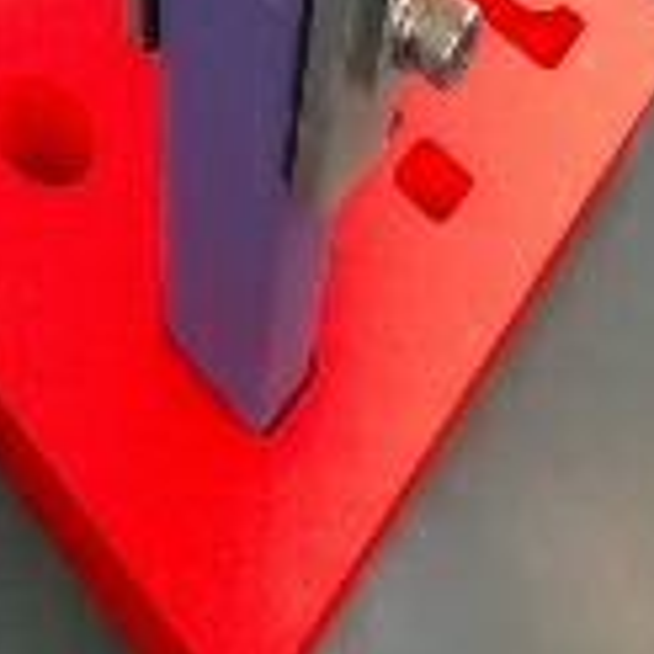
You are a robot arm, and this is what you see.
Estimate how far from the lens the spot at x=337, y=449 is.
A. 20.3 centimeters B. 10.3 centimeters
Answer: A.
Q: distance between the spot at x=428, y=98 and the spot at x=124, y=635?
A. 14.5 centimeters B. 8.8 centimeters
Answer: A.
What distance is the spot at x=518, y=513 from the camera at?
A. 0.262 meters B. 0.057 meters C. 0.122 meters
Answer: A.
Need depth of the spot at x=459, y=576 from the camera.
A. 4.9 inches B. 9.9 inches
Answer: B.
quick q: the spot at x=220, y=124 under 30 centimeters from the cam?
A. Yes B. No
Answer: A.
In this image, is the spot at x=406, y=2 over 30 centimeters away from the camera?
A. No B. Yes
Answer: A.
